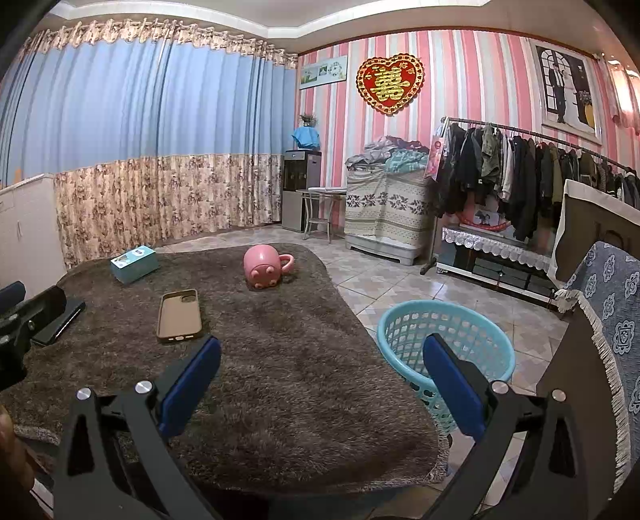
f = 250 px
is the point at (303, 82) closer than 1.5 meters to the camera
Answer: no
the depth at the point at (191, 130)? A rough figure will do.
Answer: about 2.1 meters
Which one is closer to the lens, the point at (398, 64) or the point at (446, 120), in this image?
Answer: the point at (446, 120)
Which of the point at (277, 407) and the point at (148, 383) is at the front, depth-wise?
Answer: the point at (148, 383)
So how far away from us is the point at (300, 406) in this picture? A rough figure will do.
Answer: about 0.2 meters
